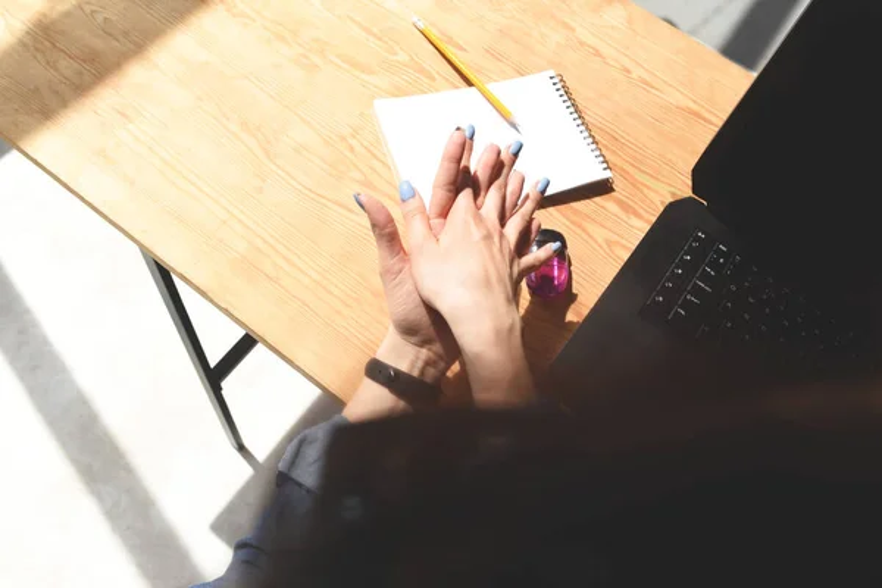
> Give me the range from the camera to the yellow pencil at (465, 71).
about 109.5 centimeters
> Please tell me how long the spiral notebook at (468, 106) is.
about 19.3 centimeters
> Give me the width of the yellow pencil at (465, 71), please.
about 0.8 centimeters
